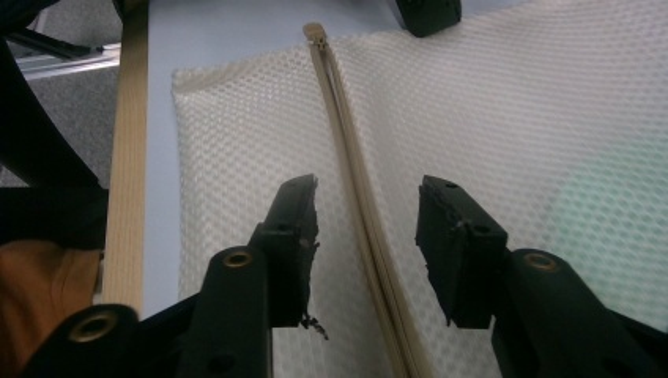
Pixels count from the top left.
* **the spot at pixel (216, 189) depth value:** 15.3 centimetres.
* **true distance the spot at pixel (216, 189) to the closed zipper at pixel (347, 172):** 5.9 centimetres.
* **which farther the spot at pixel (426, 213) vs the spot at pixel (397, 240):** The spot at pixel (397, 240).
* **spatial distance the spot at pixel (153, 274) to the spot at pixel (572, 40):** 23.1 centimetres.
* **the spot at pixel (426, 213) to the spot at pixel (315, 128) straight line:** 8.7 centimetres.
* **estimated depth of the spot at pixel (572, 40):** 17.6 centimetres.
* **distance from camera to the closed zipper at pixel (347, 172):** 15.3 centimetres.
